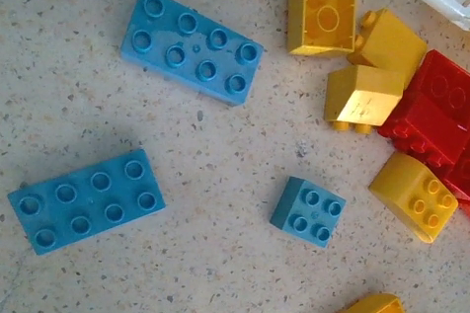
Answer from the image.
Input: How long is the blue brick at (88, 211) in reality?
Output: 0.063 m.
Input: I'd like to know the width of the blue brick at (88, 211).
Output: 0.031 m.
